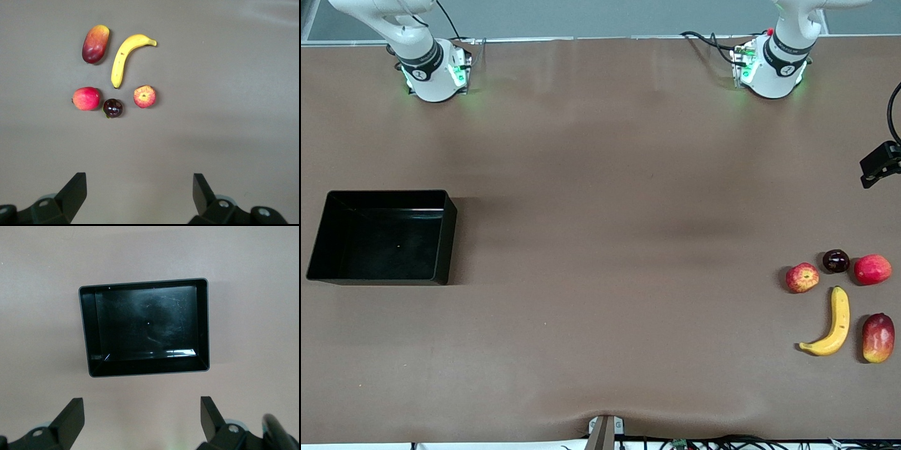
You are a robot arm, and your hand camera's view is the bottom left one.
How far is it from the fingertips to the black box @ 143,369? Round it.
The distance from the fingertips to the black box @ 143,369 is 0.37 m.
